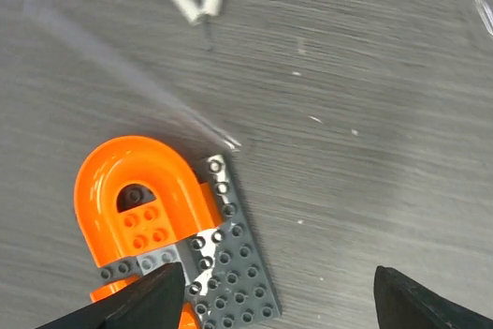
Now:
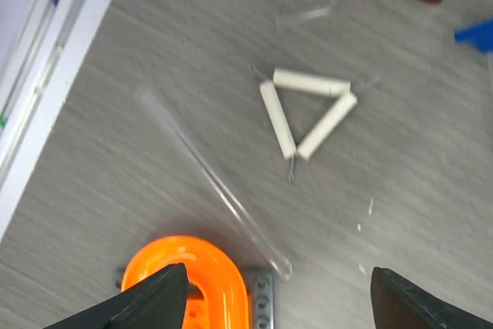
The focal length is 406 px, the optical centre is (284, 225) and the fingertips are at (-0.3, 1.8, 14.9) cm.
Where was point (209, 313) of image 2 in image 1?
[166, 213]
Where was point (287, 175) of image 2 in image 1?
[204, 45]
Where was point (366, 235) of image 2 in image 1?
[306, 79]
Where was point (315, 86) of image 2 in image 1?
out of view
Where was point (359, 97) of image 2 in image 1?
out of view
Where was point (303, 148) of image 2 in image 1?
[207, 6]
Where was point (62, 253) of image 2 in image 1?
[24, 208]
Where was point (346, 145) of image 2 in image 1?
out of view
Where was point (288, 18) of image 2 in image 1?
out of view
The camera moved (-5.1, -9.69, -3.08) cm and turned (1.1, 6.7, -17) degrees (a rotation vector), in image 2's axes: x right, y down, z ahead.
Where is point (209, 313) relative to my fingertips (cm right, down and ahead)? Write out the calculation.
In image 1: (166, 213)
Lens distortion: small
Corrected for the turn = (166, 213) rotated by (-1.1, -6.7, 17) degrees = (121, 178)
Disparity in y = 178 - 313 = -135 px
Pixels from centre = 178 - 225 = -47 px
Depth = (focal length × move down - pixels from centre × move ahead) / disparity = (406 × (-9.69) - (-47) × (-3.08)) / (-135) = (-3934.14 - 144.76) / (-135) = -4078.9 / (-135) = 30.2 cm
Right of the camera = (x - centre x) × depth / focal length = (209 - 284) × 30.2 / 406 = -5.6 cm
Down from the camera = (y - centre y) × depth / focal length = (313 - 225) × 30.2 / 406 = 6.5 cm
From the fingertips = (right, down, depth) - fingertips = (-5.6, 6.5, 30.2) - (-0.3, 1.8, 14.9) = (-5.3, 4.7, 15.3) cm
Would closing now pinch that exact spot? no
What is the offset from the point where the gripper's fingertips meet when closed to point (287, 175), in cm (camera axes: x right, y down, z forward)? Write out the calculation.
In image 1: (204, 45)
Lens distortion: small
Corrected for the turn = (204, 45) rotated by (-1.1, -6.7, 17) degrees = (212, 28)
Disparity in y = 28 - 175 = -147 px
Pixels from centre = 28 - 225 = -197 px
Depth = (focal length × move down - pixels from centre × move ahead) / disparity = (406 × (-9.69) - (-197) × (-3.08)) / (-147) = (-3934.14 - 606.76) / (-147) = -4540.9 / (-147) = 30.9 cm
Right of the camera = (x - centre x) × depth / focal length = (287 - 284) × 30.9 / 406 = 0.2 cm
Down from the camera = (y - centre y) × depth / focal length = (175 - 225) × 30.9 / 406 = -3.8 cm
From the fingertips = (right, down, depth) - fingertips = (0.2, -3.8, 30.9) - (-0.3, 1.8, 14.9) = (0.5, -5.6, 16.0) cm
Would closing now pinch that exact spot? no
